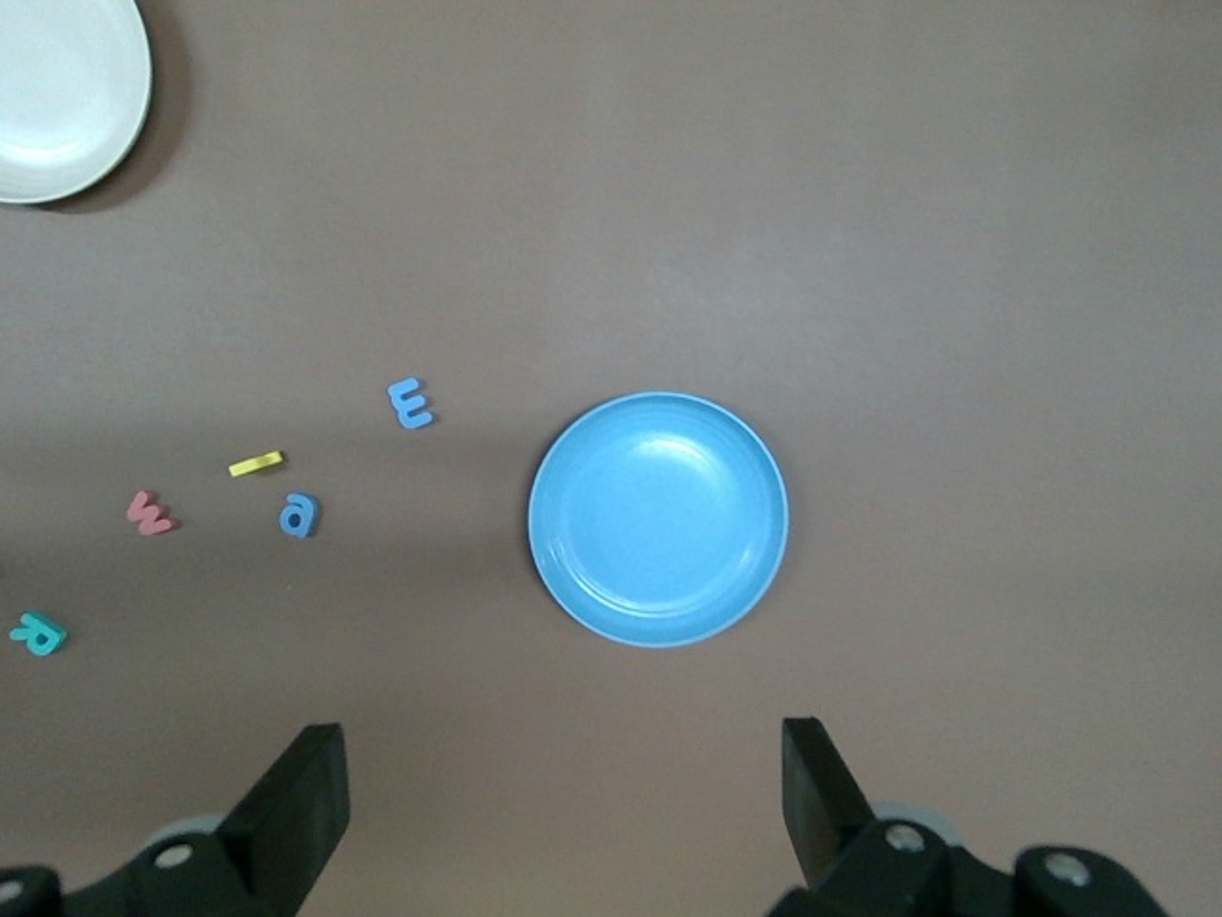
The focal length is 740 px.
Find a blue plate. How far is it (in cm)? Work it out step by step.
Pixel: (655, 518)
Endpoints: (527, 519), (789, 519)
Span in pixels = 789 - 527 = 262 px
Physical span ~ 19.9 cm
Depth = focal length * physical span / span in pixels = 740 * 19.9 / 262 = 56.2 cm
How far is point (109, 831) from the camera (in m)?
0.61
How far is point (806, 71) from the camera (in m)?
0.55
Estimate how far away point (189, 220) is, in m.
0.55
